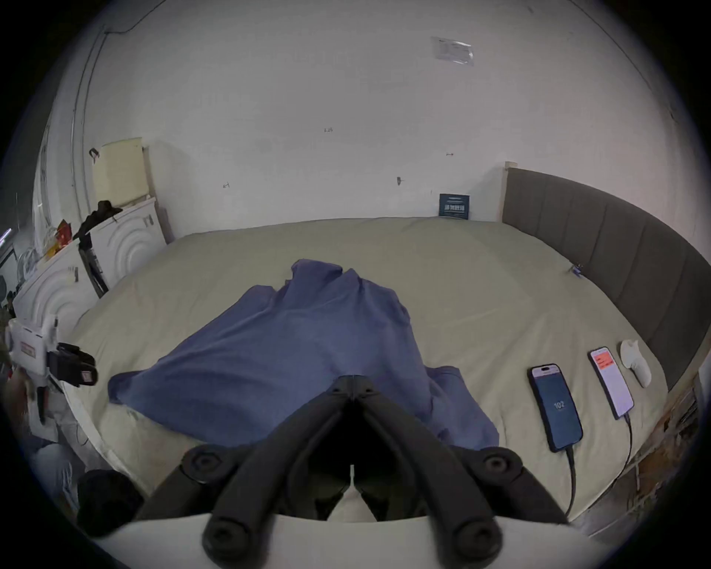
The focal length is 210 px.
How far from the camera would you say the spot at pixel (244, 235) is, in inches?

36.2

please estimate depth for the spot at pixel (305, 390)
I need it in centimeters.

24.8

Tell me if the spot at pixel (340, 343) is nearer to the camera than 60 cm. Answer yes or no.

Yes.

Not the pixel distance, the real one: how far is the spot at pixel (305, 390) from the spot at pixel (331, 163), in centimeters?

100.1

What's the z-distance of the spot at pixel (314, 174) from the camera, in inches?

37.7

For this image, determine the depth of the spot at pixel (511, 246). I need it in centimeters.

60.2

